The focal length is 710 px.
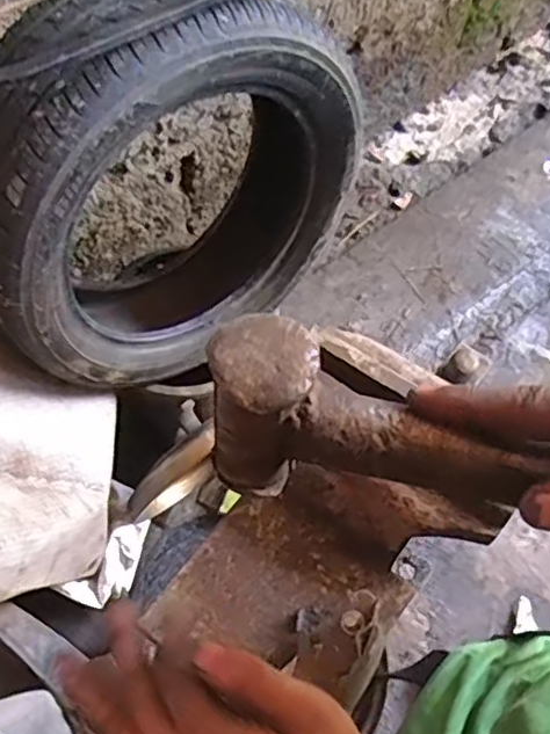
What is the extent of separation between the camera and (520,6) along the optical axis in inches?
77.16

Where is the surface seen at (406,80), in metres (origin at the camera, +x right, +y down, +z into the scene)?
(0.318, -0.687, 1.830)

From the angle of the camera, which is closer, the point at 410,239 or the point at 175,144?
the point at 175,144

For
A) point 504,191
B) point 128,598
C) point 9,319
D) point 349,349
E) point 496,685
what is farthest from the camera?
point 504,191

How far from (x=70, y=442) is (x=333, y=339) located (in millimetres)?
697

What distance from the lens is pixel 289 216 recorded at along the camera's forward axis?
117.7 centimetres

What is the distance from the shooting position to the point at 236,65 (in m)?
0.80

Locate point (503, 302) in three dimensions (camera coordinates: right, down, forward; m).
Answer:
(0.509, -0.139, 1.632)

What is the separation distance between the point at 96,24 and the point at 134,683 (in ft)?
2.18

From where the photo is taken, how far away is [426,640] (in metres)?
1.28

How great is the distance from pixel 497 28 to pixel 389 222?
2.085ft

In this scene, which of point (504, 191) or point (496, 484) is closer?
point (496, 484)

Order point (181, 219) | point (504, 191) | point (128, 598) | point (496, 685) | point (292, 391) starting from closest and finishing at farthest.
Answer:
1. point (292, 391)
2. point (496, 685)
3. point (128, 598)
4. point (181, 219)
5. point (504, 191)

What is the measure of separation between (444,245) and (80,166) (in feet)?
3.68

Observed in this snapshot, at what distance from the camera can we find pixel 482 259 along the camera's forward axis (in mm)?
1682

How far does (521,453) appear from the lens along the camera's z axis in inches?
10.57

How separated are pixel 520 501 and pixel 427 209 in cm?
156.5

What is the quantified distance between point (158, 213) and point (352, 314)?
1.545ft

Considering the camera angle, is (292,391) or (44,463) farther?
(44,463)

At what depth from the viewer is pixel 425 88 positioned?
1909 mm

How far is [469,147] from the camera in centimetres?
192.0

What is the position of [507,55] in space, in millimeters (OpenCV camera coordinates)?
(629, -836, 2064)

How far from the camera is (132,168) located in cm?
135.8
